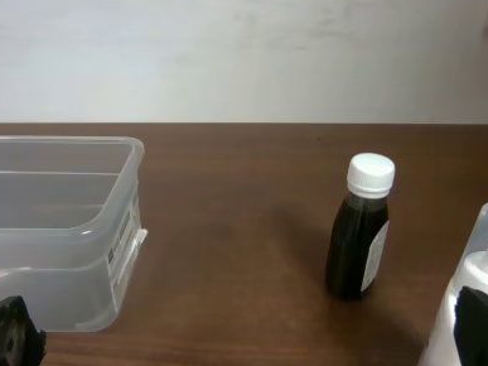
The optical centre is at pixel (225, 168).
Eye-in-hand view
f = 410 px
Q1. where's the dark cylindrical bottle relative to the fingertips? xyz in centimetres, axes x right, y down, z forward
A1. (9.6, -0.2, 19.1)

